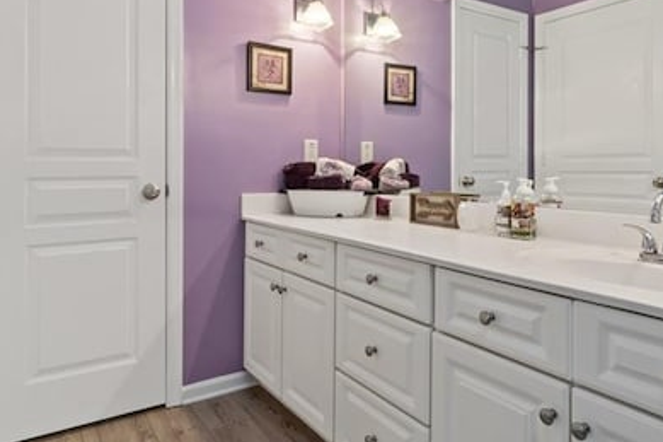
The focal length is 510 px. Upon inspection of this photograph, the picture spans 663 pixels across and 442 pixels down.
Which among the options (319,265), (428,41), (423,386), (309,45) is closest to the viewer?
(423,386)

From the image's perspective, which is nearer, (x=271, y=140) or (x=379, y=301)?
(x=379, y=301)

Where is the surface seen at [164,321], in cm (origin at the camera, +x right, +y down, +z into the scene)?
(-71, 42, 226)

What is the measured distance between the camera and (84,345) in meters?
2.10

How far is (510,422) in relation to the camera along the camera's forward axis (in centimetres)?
112

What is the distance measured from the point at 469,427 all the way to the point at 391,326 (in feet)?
1.09

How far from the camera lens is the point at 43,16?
1906 mm

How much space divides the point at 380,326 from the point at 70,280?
4.23 feet

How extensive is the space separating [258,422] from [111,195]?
1088 mm

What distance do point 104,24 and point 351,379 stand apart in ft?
5.38

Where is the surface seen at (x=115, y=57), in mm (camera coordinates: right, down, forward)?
(-870, -663, 2049)

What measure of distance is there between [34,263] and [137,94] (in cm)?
75

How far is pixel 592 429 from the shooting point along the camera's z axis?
3.16ft

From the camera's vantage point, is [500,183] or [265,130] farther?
[265,130]

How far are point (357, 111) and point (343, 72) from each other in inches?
9.8

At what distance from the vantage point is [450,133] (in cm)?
201

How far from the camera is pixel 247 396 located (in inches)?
94.1

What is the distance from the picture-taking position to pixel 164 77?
216 centimetres

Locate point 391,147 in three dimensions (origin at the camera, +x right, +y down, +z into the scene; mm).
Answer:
(281, -347, 2362)

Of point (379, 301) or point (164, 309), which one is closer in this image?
point (379, 301)

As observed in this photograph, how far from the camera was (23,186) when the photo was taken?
193 centimetres

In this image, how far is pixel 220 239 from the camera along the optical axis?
235 cm

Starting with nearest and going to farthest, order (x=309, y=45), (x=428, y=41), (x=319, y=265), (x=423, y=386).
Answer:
(x=423, y=386) → (x=319, y=265) → (x=428, y=41) → (x=309, y=45)
